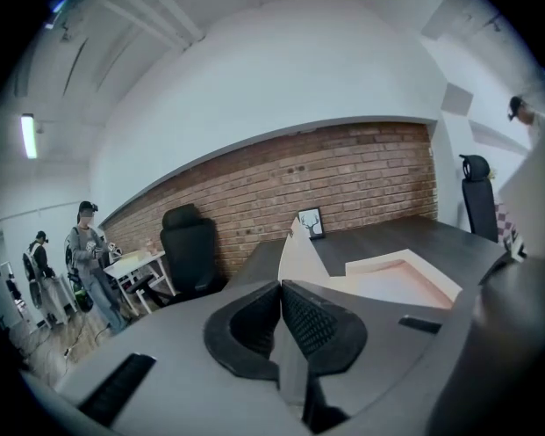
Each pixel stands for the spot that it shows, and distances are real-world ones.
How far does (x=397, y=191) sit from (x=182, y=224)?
1584mm

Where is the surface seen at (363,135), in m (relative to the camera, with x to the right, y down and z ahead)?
(0.573, -0.522, 0.650)

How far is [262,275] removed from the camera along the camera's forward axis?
51.9 cm

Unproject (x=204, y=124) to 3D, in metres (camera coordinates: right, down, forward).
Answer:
(-0.457, -0.617, 0.713)

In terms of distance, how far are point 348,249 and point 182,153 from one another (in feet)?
3.90

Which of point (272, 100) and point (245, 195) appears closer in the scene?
point (272, 100)

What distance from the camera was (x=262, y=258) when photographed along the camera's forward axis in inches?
26.39

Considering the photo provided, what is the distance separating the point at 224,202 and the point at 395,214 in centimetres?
121.4

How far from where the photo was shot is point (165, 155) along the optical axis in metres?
0.83

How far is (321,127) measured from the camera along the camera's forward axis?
0.70 metres

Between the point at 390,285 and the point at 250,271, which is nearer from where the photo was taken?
the point at 390,285

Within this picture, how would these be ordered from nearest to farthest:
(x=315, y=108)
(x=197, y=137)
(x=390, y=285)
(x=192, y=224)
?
(x=390, y=285), (x=315, y=108), (x=197, y=137), (x=192, y=224)

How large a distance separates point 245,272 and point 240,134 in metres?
0.74

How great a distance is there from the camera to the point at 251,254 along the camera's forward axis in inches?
29.75

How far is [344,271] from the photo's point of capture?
16.73 inches

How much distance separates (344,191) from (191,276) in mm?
1255

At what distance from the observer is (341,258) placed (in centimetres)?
50.1

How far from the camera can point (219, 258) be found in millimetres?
1059

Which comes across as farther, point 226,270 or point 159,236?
point 159,236

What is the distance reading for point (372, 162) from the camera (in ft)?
2.21

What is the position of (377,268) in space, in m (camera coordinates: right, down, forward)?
(0.337, 0.164, 0.339)

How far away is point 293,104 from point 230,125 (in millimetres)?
385

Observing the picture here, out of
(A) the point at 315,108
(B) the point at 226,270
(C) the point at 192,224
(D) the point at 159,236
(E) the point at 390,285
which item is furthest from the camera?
(D) the point at 159,236
